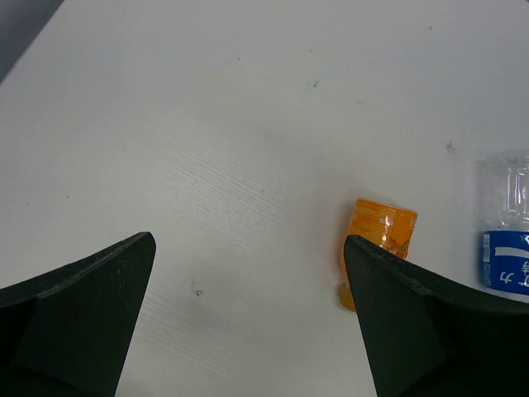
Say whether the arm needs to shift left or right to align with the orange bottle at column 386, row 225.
right

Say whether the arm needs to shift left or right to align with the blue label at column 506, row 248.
right

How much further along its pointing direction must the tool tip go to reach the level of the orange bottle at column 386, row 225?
about 99 mm

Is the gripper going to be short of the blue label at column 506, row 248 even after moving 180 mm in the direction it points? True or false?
false

